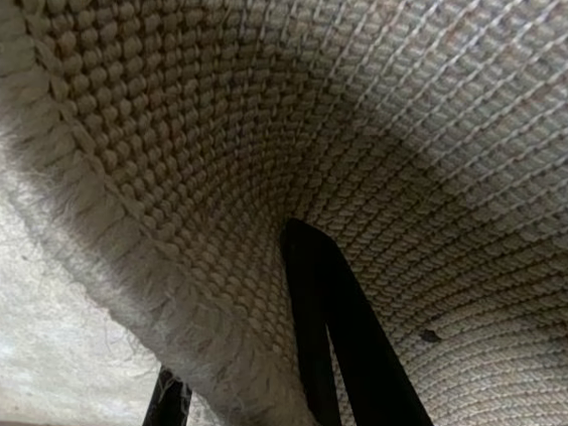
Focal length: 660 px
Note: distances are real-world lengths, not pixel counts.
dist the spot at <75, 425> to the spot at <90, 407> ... 8.5 cm.
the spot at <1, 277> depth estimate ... 37.4 cm.
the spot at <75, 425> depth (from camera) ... 61.7 cm.
